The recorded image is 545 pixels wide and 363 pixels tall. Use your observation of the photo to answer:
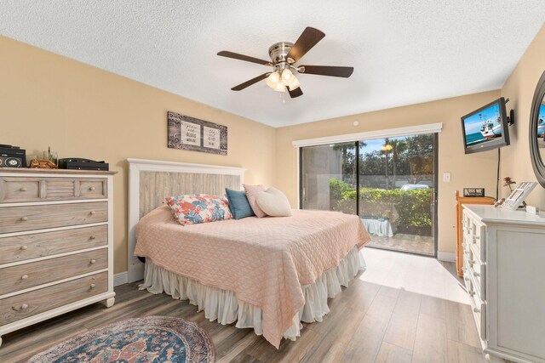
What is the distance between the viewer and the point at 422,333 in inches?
69.9

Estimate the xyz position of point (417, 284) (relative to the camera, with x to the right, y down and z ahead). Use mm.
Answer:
(1607, 1141, 2635)

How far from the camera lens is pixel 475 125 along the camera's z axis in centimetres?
279

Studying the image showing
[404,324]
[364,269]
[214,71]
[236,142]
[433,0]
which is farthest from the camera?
[236,142]

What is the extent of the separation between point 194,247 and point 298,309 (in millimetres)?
1049

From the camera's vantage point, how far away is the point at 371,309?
84.0 inches

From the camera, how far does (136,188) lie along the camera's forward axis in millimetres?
2729

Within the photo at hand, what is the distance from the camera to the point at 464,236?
8.37ft

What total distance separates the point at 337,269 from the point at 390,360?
1.05 metres

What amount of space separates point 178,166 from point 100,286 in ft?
5.12

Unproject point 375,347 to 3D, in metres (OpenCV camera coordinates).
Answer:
(0.71, 1.14, 1.63)

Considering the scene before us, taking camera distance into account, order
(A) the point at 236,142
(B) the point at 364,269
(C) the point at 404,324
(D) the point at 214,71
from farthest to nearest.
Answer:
(A) the point at 236,142
(B) the point at 364,269
(D) the point at 214,71
(C) the point at 404,324

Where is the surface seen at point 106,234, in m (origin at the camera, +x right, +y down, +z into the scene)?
(-1.51, 0.48, 2.16)

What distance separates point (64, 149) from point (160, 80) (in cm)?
123

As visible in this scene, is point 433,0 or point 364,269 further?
point 364,269

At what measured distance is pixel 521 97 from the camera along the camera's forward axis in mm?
2330

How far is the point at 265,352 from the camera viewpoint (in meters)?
1.58

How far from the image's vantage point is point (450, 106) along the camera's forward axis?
339 cm

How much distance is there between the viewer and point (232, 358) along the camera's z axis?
153cm

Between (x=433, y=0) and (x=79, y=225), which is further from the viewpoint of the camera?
(x=79, y=225)

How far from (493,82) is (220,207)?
144 inches

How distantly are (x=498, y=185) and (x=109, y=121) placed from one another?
479 centimetres
